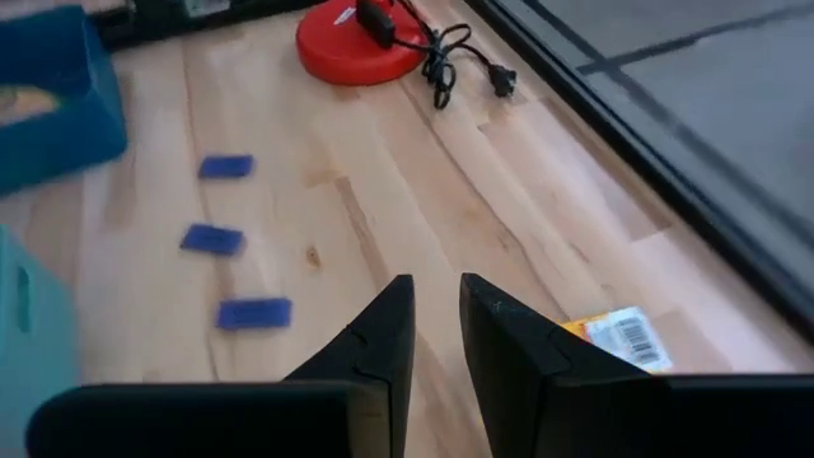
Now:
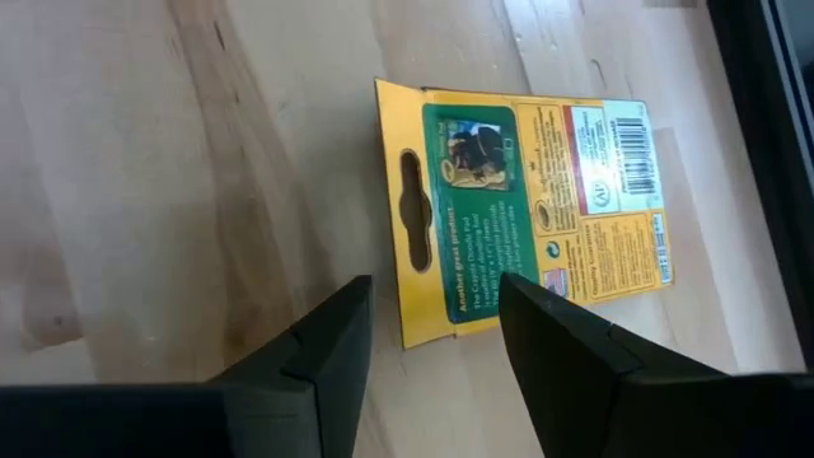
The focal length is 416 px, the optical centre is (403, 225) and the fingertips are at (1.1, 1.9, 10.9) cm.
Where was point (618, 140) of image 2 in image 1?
[623, 334]
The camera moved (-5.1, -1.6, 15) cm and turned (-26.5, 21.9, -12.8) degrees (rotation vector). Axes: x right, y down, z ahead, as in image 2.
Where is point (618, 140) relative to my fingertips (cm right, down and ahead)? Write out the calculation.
Match in image 1: (623, 334)
Lens distortion: small
Corrected for the turn = (623, 334) rotated by (26.5, -21.9, 12.8) degrees = (438, 160)
Parallax in x = 438 - 618 = -180 px
Pixels from centre = 438 - 403 = 35 px
Depth = (focal length · move right - pixels from centre · move ahead) / parallax = (416 · (-5.1) - 35 · 15) / (-180) = (-2121.6 - 525) / (-180) = -2646.6 / (-180) = 14.7 cm
Right of the camera = (x - centre x) · depth / focal length = (618 - 403) · 14.7 / 416 = 7.6 cm
Down from the camera = (y - centre y) · depth / focal length = (140 - 225) · 14.7 / 416 = -3.0 cm
Offset = (right, down, depth) - fingertips = (7.6, -3.0, 14.7) - (1.1, 1.9, 10.9) = (6.5, -4.9, 3.8) cm
Between the fingers? no
